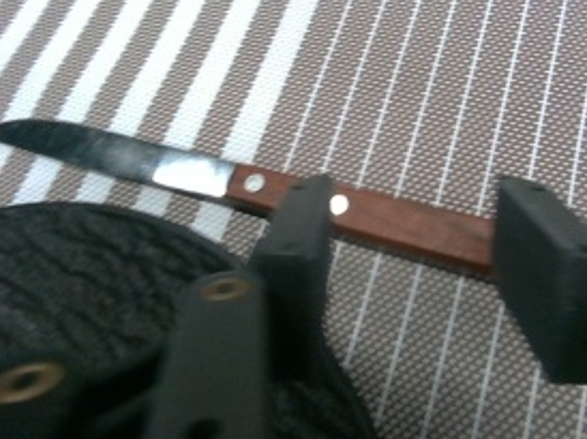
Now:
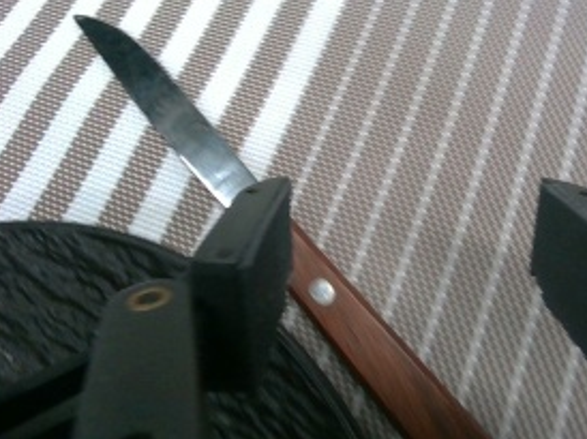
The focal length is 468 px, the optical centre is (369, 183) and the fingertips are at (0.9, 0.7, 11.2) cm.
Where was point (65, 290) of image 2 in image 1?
[76, 263]
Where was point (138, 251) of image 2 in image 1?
[140, 224]
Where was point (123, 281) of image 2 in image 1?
[125, 252]
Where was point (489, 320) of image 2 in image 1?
[460, 313]
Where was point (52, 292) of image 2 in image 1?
[64, 266]
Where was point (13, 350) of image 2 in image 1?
[33, 321]
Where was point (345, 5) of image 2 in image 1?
out of view
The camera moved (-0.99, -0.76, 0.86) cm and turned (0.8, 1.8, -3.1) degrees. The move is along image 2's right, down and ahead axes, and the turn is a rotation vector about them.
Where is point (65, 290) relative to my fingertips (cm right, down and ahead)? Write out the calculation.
Match in image 1: (76, 263)
Lens distortion: small
With the camera's turn undone = (76, 263) rotated by (-0.8, -1.8, 3.1) degrees = (50, 255)
Shift in y = 255 − 290 = -35 px
Pixels from centre = 255 − 183 = 72 px
Depth = (focal length × move down − pixels from centre × move ahead) ÷ shift = (468 × (-0.76) − 72 × 0.86) ÷ (-35) = (-355.68 − 61.92) ÷ (-35) = -417.6 ÷ (-35) = 11.9 cm
Right of the camera = (x − centre x) × depth ÷ focal length = (65 − 369) × 11.9 ÷ 468 = -7.7 cm
Down from the camera = (y − centre y) × depth ÷ focal length = (290 − 183) × 11.9 ÷ 468 = 2.7 cm
Offset = (right, down, depth) − fingertips = (-7.7, 2.7, 11.9) − (0.9, 0.7, 11.2) = (-8.6, 2.0, 0.7) cm
If I closed now, would that point be between the fingertips? no
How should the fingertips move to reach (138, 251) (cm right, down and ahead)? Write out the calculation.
Match in image 1: (140, 224)
Lens distortion: small
With the camera's turn undone = (140, 224) rotated by (-0.8, -1.8, 3.1) degrees = (119, 218)
Shift in y = 218 − 251 = -33 px
Pixels from centre = 218 − 183 = 35 px
Depth = (focal length × move down − pixels from centre × move ahead) ÷ shift = (468 × (-0.76) − 35 × 0.86) ÷ (-33) = (-355.68 − 30.1) ÷ (-33) = -385.78 ÷ (-33) = 11.7 cm
Right of the camera = (x − centre x) × depth ÷ focal length = (138 − 369) × 11.7 ÷ 468 = -5.8 cm
Down from the camera = (y − centre y) × depth ÷ focal length = (251 − 183) × 11.7 ÷ 468 = 1.7 cm
Offset = (right, down, depth) − fingertips = (-5.8, 1.7, 11.7) − (0.9, 0.7, 11.2) = (-6.7, 1.0, 0.5) cm
If I closed now, would that point be between the fingertips? no
